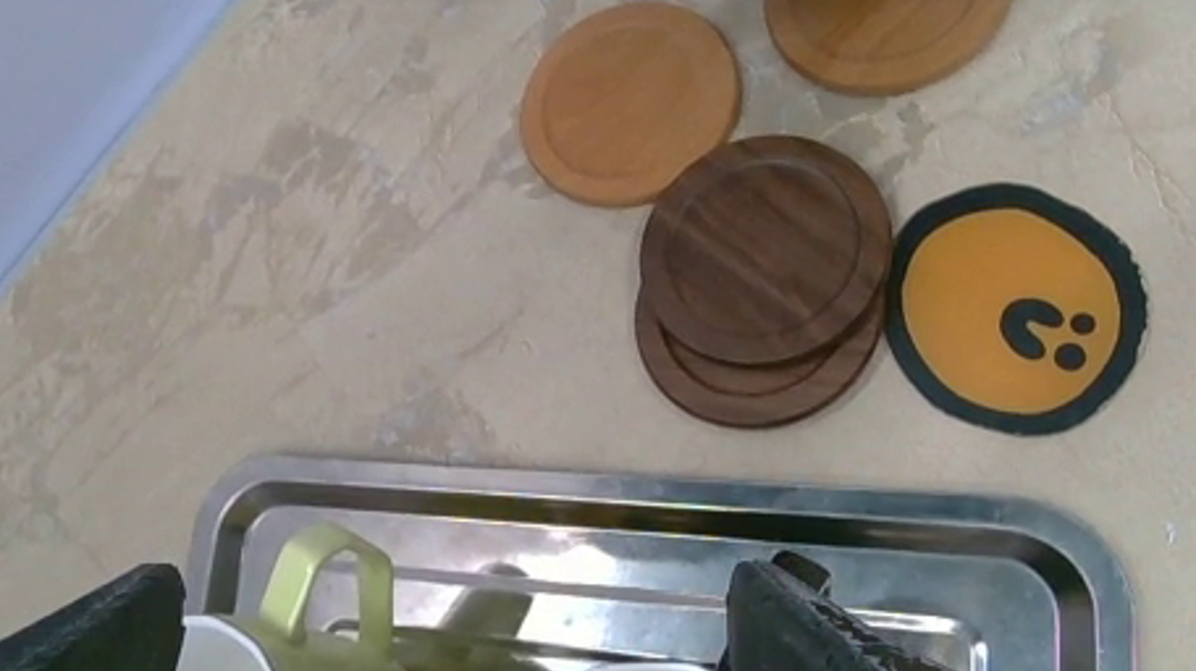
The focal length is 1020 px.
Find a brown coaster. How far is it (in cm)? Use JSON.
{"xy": [866, 24], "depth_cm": 38.9}
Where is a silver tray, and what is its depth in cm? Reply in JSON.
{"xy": [538, 577], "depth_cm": 38.8}
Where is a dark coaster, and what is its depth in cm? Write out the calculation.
Position in the image: (767, 242)
Endpoints: (641, 250), (890, 250)
Apparent size = 890 - 641 = 249 px
Real size: about 8.9 cm
Distance from the camera = focal length * real size / apparent size = 1020 * 8.9 / 249 = 36.5 cm
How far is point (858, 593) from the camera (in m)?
0.347
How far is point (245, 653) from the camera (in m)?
0.308
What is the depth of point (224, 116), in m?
0.498
